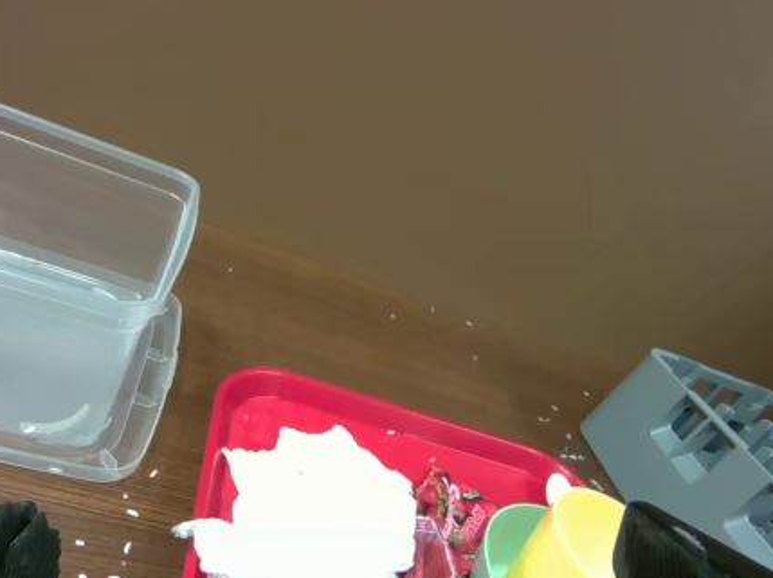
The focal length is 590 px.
Question: Still short of the napkin seen at column 309, row 514 after the jaws advance 9 inches straight ahead? Answer in JSON.
Answer: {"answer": false}

Question: can u tell if the napkin seen at column 309, row 514 is left or right of gripper
Answer in JSON.
Answer: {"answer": "left"}

